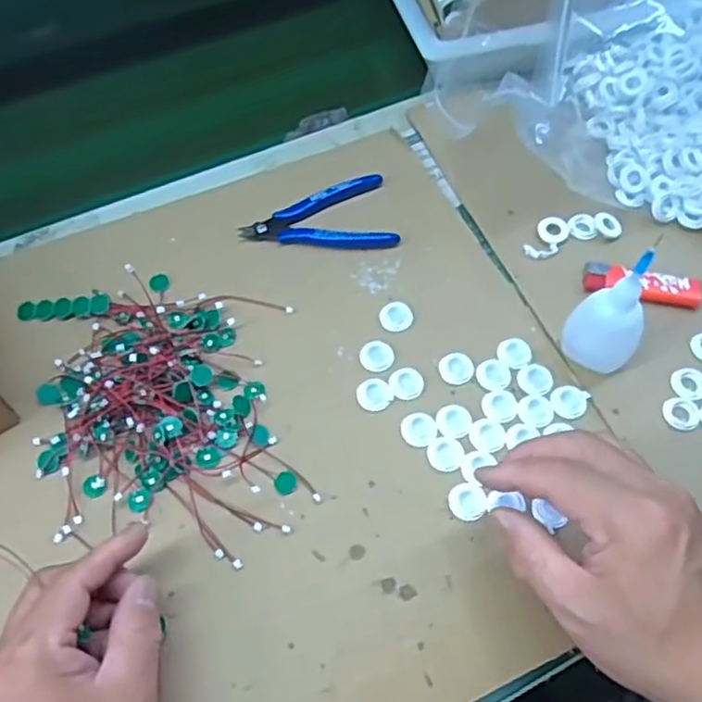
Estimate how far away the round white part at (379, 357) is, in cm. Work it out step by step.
Edge pixels: (358, 357), (395, 357)
Actual size parallel to the image plane ≈ 2.5 cm
Size in the image = 395 − 358 = 37 px
Focal length ≈ 690 px
Depth = focal length × actual size ÷ size in the image = 690 × 2.5 ÷ 37 = 46.6 cm
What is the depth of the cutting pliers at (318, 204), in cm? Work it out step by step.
Edge pixels: (242, 227), (381, 187)
Actual size parallel to the image plane ≈ 11.2 cm
Size in the image = √((381 − 242)² + (227 − 187)²) = 145 px
Depth = focal length × actual size ÷ size in the image = 690 × 11.2 ÷ 145 = 53.3 cm
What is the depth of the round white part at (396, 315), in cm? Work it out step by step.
Edge pixels: (378, 317), (414, 317)
Actual size parallel to the image plane ≈ 2.5 cm
Size in the image = 414 − 378 = 36 px
Depth = focal length × actual size ÷ size in the image = 690 × 2.5 ÷ 36 = 47.9 cm
